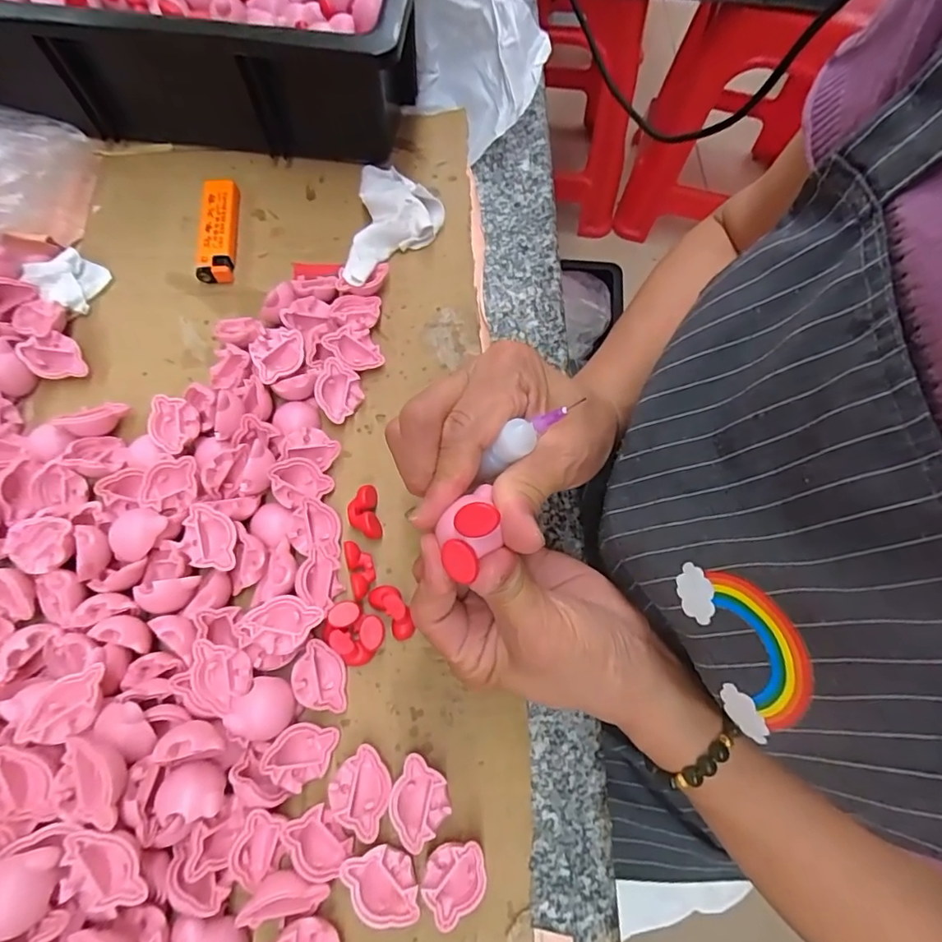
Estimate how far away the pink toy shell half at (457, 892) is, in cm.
24.2
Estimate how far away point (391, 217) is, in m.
0.351
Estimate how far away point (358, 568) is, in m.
0.285
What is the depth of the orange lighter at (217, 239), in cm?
36.3
